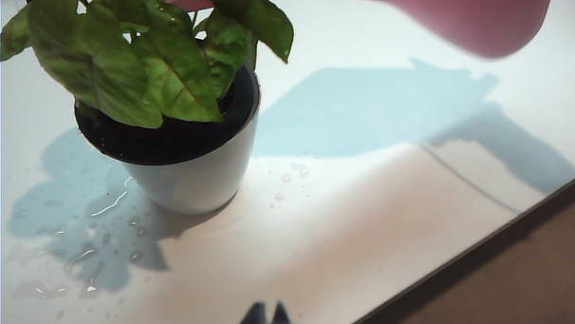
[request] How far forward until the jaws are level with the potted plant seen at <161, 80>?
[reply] 6.3 inches
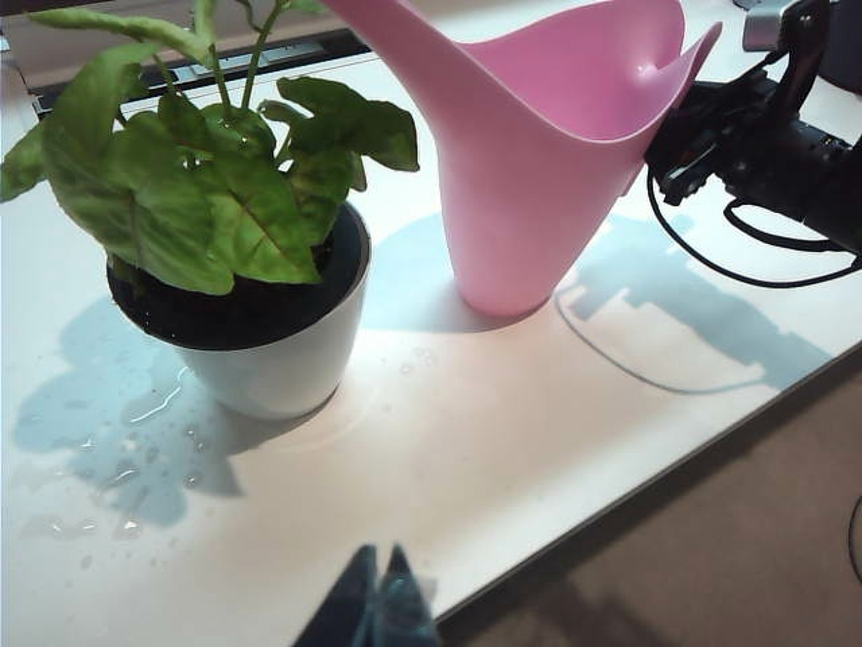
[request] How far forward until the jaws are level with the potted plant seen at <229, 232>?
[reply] 6.3 inches
